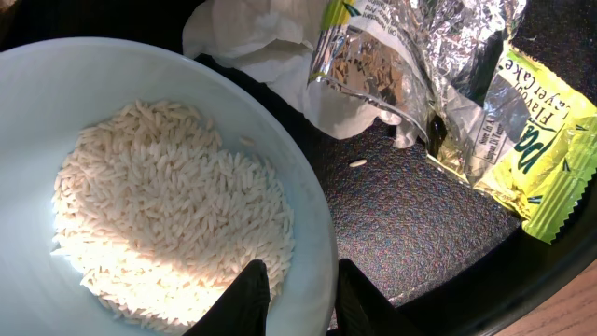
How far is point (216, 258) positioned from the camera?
11.5 cm

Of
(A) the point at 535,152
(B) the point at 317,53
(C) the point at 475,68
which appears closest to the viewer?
(B) the point at 317,53

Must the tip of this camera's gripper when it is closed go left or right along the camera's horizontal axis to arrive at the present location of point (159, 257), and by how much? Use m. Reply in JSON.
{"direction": "left", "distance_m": 0.053}

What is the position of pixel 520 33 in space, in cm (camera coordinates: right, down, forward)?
(8.3, -5.1, 11.4)

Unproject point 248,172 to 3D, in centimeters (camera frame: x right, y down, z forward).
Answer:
(-2.0, 0.2, 11.5)

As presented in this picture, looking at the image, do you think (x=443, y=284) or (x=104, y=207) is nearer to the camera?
(x=104, y=207)

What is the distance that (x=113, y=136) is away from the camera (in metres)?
0.113

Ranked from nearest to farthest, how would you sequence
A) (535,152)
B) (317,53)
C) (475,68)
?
(317,53) → (475,68) → (535,152)

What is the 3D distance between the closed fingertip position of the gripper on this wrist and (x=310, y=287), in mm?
13

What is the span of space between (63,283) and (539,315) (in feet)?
0.688

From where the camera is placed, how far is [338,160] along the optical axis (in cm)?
12.3

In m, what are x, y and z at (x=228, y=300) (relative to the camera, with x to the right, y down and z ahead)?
(-0.016, 0.029, 0.066)

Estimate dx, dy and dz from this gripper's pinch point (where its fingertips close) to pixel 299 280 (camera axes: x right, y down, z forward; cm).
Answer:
(0.1, 0.8, 1.6)

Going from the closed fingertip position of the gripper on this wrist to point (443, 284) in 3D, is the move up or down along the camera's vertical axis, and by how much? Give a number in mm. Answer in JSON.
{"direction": "down", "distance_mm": 18}

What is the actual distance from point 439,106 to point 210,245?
93 millimetres

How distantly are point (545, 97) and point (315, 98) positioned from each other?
90mm

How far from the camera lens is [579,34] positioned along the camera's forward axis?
0.374 ft

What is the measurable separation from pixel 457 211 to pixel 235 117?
0.099 meters

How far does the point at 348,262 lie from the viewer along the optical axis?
0.088m

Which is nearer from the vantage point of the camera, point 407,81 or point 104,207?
point 407,81

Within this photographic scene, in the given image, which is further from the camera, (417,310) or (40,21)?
(417,310)

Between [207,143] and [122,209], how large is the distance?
0.040m

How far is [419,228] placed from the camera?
0.424 feet

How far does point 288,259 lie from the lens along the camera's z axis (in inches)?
4.66

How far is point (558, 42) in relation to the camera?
0.376ft

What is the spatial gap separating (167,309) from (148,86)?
8.6 centimetres

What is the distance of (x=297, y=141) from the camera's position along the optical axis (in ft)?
0.398
